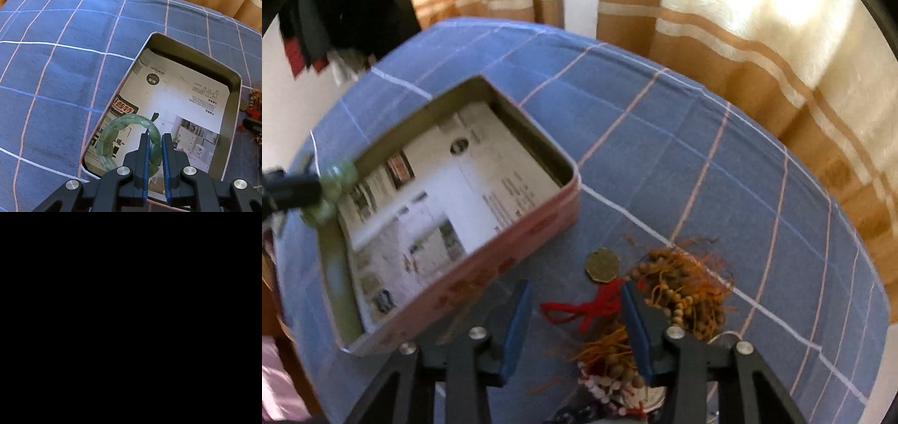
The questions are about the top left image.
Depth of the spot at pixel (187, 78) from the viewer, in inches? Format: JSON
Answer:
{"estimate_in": 9.5}
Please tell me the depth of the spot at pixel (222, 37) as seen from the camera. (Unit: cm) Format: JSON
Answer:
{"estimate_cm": 28.5}
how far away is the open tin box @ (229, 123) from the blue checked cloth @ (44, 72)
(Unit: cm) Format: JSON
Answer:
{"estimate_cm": 27.6}
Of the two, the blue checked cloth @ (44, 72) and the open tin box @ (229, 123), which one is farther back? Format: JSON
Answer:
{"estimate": "blue checked cloth"}
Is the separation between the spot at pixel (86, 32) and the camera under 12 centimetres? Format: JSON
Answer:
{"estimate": false}
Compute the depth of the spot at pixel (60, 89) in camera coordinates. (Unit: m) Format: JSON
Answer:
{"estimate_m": 0.219}
